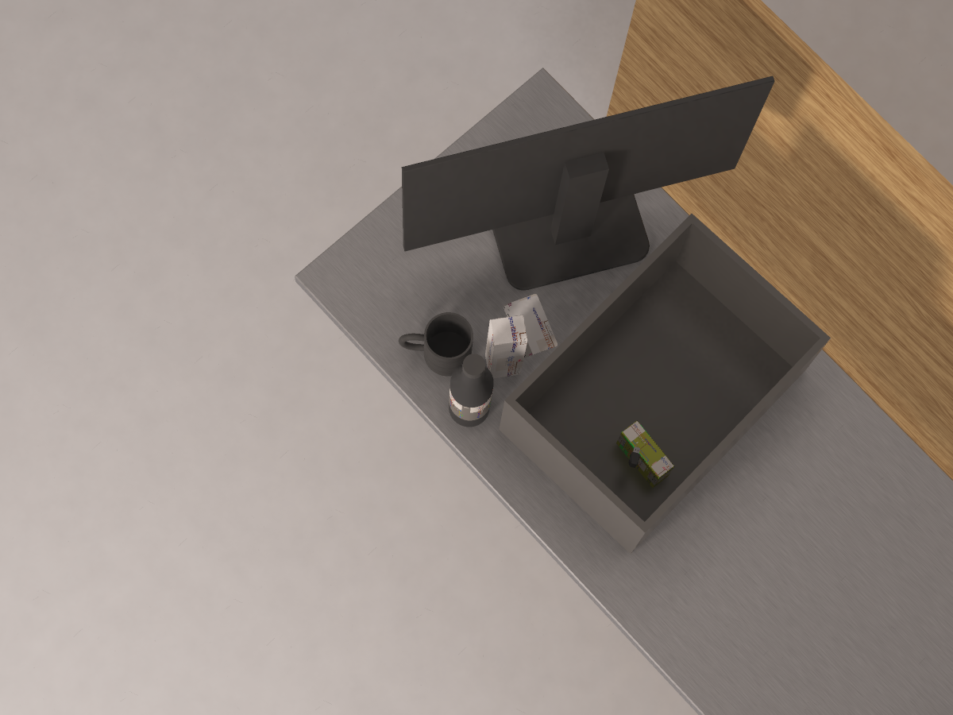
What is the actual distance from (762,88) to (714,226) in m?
0.941

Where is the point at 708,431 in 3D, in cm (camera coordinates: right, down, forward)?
(33.7, 10.8, 263.5)

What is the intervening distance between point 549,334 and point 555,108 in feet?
1.178

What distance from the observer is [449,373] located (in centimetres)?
263.6

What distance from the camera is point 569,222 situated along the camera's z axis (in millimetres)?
2612

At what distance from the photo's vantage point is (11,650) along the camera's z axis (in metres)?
3.127

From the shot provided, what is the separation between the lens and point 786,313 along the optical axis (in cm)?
253.0

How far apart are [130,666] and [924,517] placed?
1375mm

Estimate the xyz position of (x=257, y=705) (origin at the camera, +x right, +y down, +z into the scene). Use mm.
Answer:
(-375, 596, 3115)

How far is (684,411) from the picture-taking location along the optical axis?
2.643 m

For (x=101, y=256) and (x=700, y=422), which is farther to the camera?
(x=101, y=256)

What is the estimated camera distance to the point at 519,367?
2.612 metres

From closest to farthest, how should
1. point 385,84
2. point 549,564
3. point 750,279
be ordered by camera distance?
point 750,279 < point 549,564 < point 385,84

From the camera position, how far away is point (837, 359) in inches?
129.69

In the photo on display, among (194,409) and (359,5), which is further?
(359,5)

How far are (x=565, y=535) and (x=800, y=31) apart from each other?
135.4cm

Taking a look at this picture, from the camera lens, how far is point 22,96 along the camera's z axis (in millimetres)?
3404
